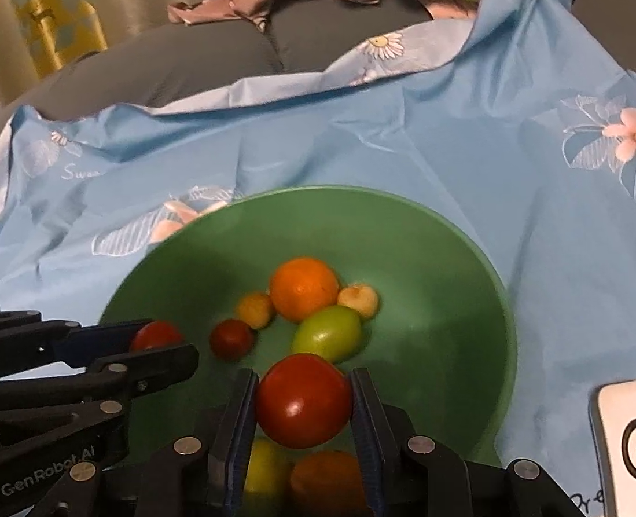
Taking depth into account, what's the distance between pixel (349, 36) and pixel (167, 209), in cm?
40.7 centimeters.
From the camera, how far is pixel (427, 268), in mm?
201 millimeters.
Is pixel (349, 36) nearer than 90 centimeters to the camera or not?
Yep.
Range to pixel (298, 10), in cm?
49.6 centimeters.
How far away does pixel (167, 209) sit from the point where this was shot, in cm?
31.6 centimeters.
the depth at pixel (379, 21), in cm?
49.2 centimeters.
